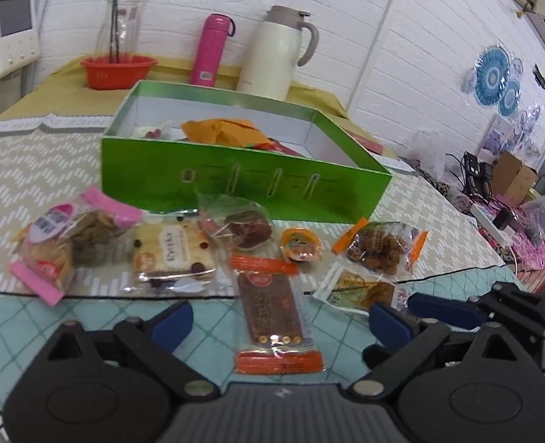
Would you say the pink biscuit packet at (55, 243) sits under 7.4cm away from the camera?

no

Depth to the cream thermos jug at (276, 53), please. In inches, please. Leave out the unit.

23.9

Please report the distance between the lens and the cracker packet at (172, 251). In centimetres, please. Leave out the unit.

19.2

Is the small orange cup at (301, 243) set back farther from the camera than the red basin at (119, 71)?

no

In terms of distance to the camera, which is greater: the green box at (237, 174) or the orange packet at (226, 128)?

orange packet

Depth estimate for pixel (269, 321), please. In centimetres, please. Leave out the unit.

18.0

